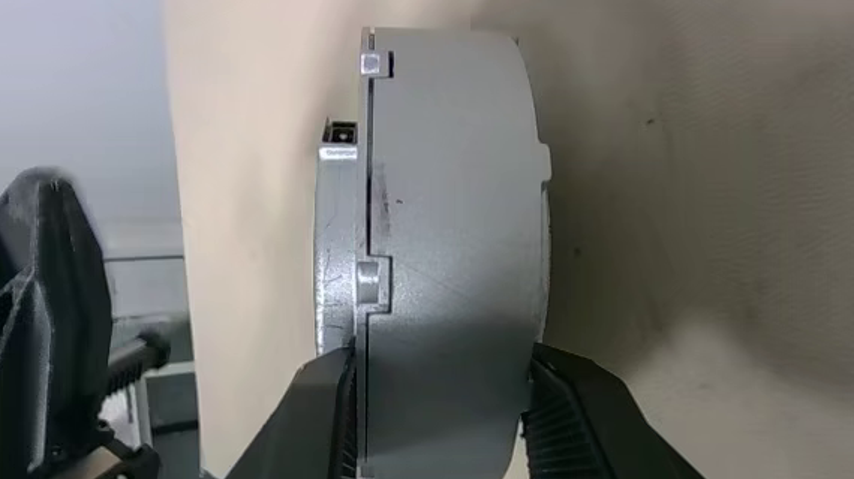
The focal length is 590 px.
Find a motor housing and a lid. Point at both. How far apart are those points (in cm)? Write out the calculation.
Motor housing: pixel (453, 238), depth ≈ 8.2 cm
Lid: pixel (342, 264), depth ≈ 9.1 cm
Offset across the image ≈ 1.6 cm
Depth offset = 9.1 - 8.2 = 0.9 cm
Total distance = √(offset across the image² + depth offset²) = √(1.6² + 0.9²) = 1.8 cm
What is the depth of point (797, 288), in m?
0.087
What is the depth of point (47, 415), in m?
0.119
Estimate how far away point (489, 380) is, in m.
0.087
